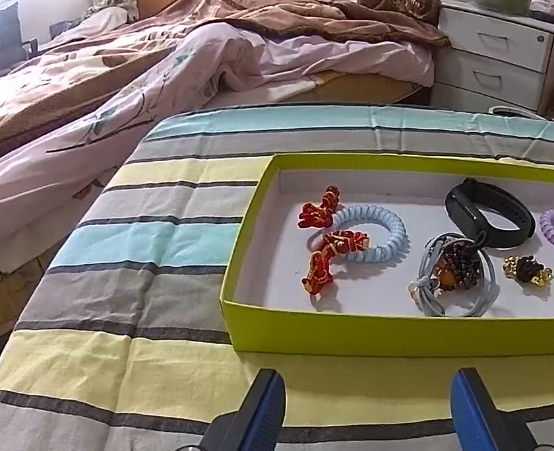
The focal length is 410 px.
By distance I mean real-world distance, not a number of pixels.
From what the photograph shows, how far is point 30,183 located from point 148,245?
1.311 ft

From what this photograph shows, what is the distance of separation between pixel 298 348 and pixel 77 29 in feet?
8.835

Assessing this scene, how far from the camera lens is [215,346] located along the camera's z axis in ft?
0.652

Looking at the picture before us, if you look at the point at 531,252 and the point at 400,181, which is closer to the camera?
the point at 531,252

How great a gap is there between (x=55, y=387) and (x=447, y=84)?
1399 millimetres

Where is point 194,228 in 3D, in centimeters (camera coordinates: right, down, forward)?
(-5.9, 0.1, 28.2)

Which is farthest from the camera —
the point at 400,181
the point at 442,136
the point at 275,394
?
the point at 442,136

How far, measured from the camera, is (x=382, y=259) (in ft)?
0.762

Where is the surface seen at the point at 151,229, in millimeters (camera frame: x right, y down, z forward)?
(-91, 1, 283)

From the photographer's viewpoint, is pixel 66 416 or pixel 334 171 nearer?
pixel 66 416

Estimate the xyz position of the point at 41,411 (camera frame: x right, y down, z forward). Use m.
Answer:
(-0.128, 0.088, 0.169)

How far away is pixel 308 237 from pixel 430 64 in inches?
45.93

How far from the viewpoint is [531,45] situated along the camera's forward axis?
3.200 ft

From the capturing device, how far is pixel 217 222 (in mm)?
286

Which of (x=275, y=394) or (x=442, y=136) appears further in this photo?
(x=442, y=136)

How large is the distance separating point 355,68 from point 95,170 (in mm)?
718

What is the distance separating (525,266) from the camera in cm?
20.3

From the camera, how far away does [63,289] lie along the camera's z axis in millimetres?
241

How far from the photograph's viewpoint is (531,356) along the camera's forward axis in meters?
0.169

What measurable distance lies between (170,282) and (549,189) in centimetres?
28.2

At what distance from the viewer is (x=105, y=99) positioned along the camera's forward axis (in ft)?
2.611

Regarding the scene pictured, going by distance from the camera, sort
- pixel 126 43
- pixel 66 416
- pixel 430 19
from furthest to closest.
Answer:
pixel 126 43
pixel 430 19
pixel 66 416

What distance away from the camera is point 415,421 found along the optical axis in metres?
0.155
